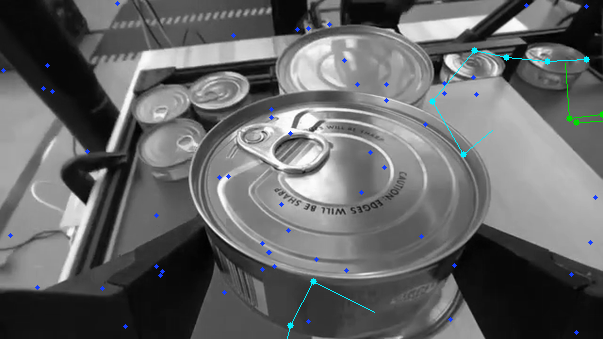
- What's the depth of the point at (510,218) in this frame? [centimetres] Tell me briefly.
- 17.4 centimetres or so.
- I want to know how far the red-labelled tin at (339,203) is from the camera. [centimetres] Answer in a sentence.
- The camera is 8.2 centimetres from the red-labelled tin at (339,203).
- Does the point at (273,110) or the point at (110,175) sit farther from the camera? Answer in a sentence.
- The point at (110,175) is further away.
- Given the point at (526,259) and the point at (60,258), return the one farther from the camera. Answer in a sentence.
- It would be the point at (60,258).
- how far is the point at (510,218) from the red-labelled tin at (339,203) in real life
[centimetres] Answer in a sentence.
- It comes to 14.4 centimetres.
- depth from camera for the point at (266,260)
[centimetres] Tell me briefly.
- Roughly 6.7 centimetres from the viewpoint.
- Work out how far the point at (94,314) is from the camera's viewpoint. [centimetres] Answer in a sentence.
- Its depth is about 5.1 centimetres.
